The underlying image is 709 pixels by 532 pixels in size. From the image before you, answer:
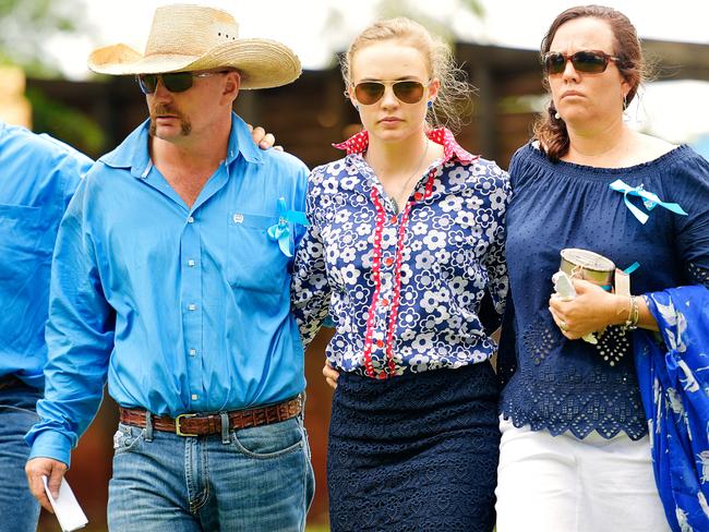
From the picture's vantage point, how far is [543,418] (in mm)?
7867

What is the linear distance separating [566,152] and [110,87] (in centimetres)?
1172

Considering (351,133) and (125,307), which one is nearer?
(125,307)

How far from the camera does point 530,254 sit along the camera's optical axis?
800 centimetres

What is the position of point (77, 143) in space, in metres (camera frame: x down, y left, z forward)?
(-0.94, 2.11, 20.27)

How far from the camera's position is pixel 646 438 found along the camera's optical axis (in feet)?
25.5

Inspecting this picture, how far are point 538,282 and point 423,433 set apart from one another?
666 mm

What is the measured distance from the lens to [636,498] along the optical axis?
768 cm

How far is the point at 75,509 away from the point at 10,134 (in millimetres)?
1875

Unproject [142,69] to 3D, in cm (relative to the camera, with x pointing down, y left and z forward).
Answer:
(-66, 71, 889)

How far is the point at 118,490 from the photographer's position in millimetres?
8594

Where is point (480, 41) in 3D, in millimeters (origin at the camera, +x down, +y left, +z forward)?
(-1478, -831, 17469)

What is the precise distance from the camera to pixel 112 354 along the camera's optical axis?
8844 mm

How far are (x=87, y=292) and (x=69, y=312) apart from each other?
0.31 feet

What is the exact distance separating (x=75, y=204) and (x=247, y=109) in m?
8.57

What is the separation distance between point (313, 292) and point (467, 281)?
0.78 m

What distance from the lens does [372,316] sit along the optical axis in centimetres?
832

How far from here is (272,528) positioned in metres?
8.76

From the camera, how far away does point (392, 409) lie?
27.4 ft

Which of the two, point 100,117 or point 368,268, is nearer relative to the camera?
point 368,268
